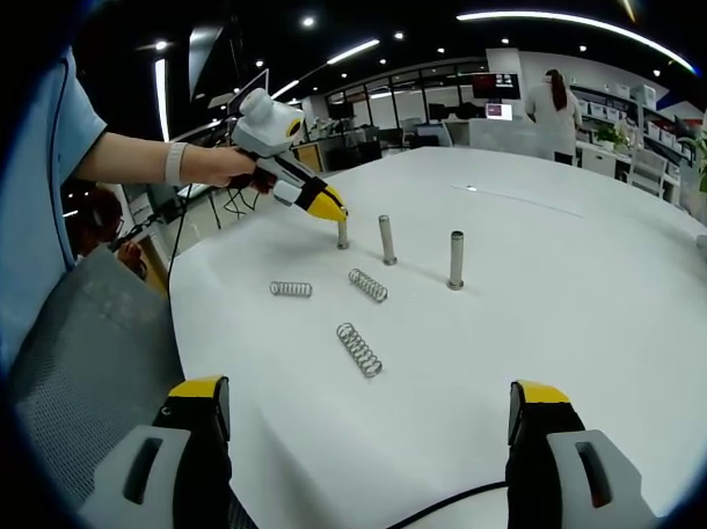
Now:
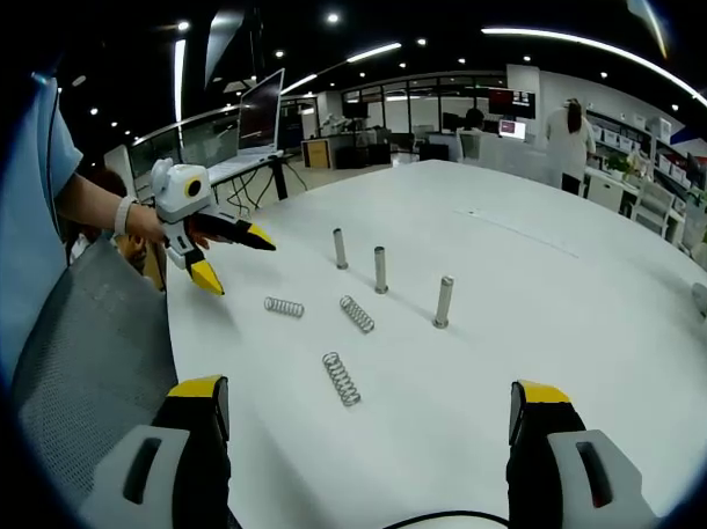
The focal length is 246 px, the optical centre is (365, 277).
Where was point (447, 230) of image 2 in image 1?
[448, 204]
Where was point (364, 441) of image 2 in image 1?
[391, 413]
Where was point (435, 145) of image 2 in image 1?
[424, 136]
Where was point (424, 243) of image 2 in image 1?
[427, 217]
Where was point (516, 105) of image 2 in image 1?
[500, 88]
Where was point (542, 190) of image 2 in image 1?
[537, 163]
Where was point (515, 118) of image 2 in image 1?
[500, 101]
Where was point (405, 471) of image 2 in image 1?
[442, 442]
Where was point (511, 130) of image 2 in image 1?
[498, 113]
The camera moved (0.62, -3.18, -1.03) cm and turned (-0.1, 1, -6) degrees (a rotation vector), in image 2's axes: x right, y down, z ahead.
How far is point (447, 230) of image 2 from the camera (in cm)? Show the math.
In image 1: (448, 204)
Lens distortion: too large to triangulate
Depth by eye: about 42.4 cm
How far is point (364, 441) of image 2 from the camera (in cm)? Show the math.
In image 1: (391, 413)
Lens distortion: too large to triangulate
Depth by eye: about 15.4 cm
